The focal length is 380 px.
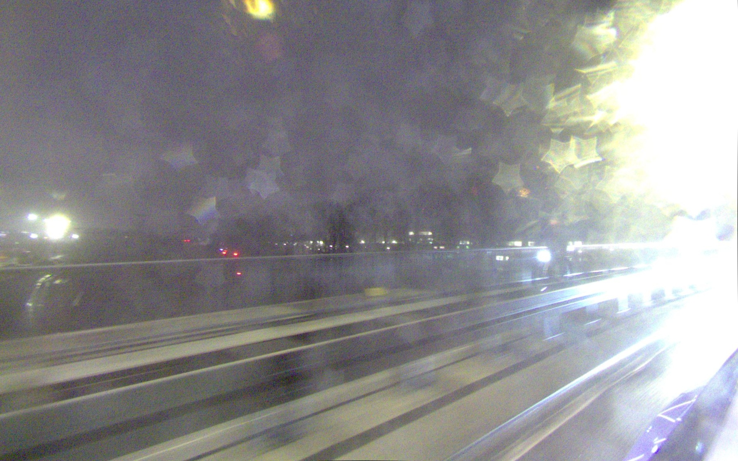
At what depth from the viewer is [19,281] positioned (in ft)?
12.2

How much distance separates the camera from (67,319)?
48.4 meters

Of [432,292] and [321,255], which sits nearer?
[321,255]

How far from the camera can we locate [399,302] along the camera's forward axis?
2376 inches

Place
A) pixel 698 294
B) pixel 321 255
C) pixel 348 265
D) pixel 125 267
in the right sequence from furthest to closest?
pixel 698 294 → pixel 348 265 → pixel 321 255 → pixel 125 267

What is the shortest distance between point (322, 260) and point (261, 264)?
1.13 m

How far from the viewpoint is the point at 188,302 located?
5909cm

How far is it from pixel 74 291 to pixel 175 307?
190 ft

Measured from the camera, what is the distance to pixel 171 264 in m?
4.57

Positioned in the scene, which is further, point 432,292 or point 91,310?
point 432,292

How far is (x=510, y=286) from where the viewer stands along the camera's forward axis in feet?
30.9

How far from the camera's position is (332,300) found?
61.3 metres

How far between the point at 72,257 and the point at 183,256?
1.09m

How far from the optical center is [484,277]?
8766 millimetres

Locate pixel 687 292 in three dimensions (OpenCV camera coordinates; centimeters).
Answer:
(730, 144, 861)

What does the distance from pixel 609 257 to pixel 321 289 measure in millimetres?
65953

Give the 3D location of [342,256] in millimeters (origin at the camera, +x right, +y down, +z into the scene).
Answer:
(-346, 475, 6171)

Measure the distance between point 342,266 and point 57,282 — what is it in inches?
148

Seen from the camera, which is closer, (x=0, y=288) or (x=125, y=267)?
(x=0, y=288)

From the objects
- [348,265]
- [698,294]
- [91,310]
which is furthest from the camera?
[91,310]

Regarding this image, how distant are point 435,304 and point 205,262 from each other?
184 feet

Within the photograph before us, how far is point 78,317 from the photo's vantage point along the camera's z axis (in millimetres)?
48977

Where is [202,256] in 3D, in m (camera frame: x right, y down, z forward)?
(-2.04, 0.37, 4.83)
